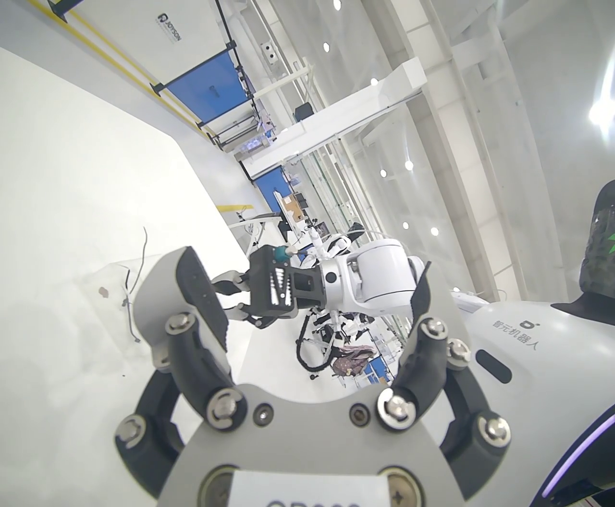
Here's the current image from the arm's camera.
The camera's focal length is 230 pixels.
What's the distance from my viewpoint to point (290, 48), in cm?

I'd say 477.6 centimetres.

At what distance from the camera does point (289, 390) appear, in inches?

Depth: 84.5 inches.

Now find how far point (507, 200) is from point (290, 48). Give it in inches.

My estimate is 207.1 inches.

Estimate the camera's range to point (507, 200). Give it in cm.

Roughly 365.0 centimetres.

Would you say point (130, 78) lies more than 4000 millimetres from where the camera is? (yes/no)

No

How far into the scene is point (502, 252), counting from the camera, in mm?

Somewhere near 4171 millimetres.

